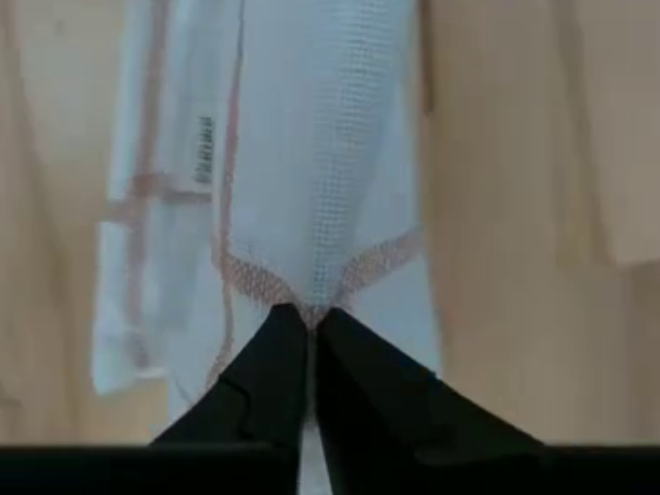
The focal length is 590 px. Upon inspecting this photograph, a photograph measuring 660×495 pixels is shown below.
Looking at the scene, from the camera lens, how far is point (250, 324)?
0.11 m

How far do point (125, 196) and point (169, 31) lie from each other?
50 millimetres

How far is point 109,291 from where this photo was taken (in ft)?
0.56

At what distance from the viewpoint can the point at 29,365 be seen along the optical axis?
16.7 cm

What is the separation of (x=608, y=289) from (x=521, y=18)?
99 millimetres

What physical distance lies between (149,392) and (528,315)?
0.430 ft

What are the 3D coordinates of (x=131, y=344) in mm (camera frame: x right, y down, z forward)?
(-62, 30, 175)

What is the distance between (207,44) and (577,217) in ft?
0.45

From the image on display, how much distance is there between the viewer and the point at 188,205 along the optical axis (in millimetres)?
170

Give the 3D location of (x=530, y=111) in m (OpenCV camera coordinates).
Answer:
(0.066, -0.046, 0.203)

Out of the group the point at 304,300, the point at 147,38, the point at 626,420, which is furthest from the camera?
the point at 626,420

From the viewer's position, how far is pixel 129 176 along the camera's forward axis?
0.17m

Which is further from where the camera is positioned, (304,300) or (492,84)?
(492,84)

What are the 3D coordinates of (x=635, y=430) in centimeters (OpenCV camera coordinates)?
(11.2, 6.8, 23.2)

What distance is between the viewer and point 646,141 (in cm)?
21.7

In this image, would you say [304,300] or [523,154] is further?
[523,154]

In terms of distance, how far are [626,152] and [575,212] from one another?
2.8 cm

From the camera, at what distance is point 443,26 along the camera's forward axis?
191mm

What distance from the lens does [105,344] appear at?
0.17m

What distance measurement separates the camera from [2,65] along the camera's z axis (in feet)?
0.51

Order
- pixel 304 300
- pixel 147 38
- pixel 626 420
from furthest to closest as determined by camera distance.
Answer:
pixel 626 420, pixel 147 38, pixel 304 300
